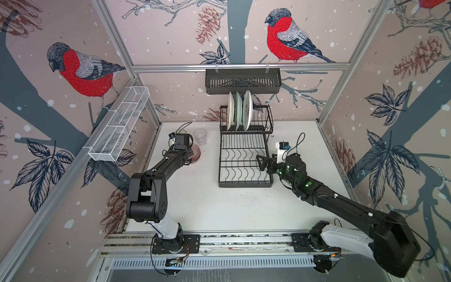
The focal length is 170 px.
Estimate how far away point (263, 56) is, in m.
0.933
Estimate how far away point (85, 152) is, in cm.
62.7
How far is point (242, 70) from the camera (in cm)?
93.1
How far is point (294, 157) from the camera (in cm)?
63.6
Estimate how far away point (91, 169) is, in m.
0.698
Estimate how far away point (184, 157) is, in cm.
70.0
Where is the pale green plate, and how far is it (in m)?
(238, 105), 0.780 m
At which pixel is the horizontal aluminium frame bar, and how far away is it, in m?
(136, 67), 0.944 m
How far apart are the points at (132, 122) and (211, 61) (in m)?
0.523
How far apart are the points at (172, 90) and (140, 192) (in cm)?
74.4
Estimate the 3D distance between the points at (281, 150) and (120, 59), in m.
0.919
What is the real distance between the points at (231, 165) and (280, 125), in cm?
50.0
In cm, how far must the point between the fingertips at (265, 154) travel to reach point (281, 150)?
11.5
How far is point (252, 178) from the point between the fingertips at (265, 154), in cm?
18.3
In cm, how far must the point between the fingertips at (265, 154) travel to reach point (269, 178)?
18.8
